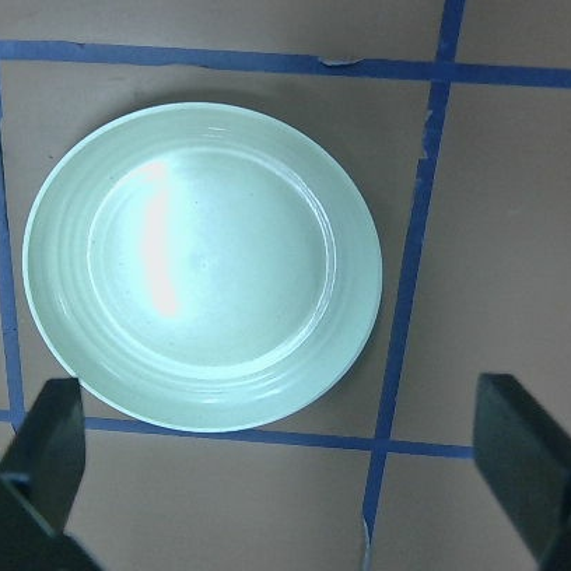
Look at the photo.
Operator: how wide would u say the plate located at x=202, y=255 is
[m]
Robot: about 0.195 metres
